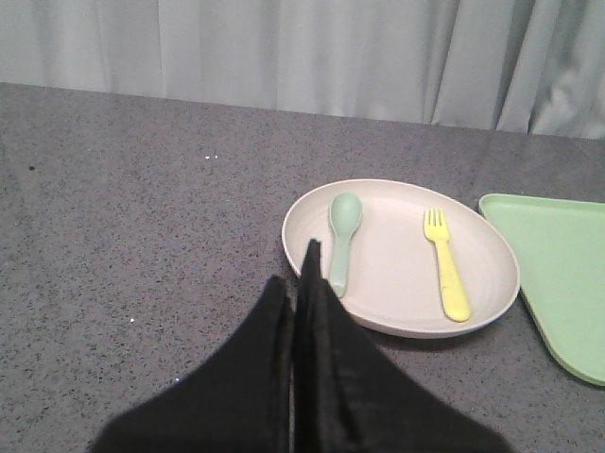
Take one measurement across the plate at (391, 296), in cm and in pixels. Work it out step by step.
Actual size ~ 21.5 cm
Edge pixels: (285, 221), (515, 297)
Apparent size = sqrt((515 - 285)**2 + (297 - 221)**2) = 242 px
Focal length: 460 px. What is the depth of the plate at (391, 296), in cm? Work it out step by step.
Distance from the camera = focal length * actual size / apparent size = 460 * 21.5 / 242 = 40.9 cm
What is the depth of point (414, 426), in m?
0.062
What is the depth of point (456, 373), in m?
0.363
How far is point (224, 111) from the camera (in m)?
0.731
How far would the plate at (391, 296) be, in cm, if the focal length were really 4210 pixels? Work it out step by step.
Distance from the camera = focal length * actual size / apparent size = 4210 * 21.5 / 242 = 374.0 cm
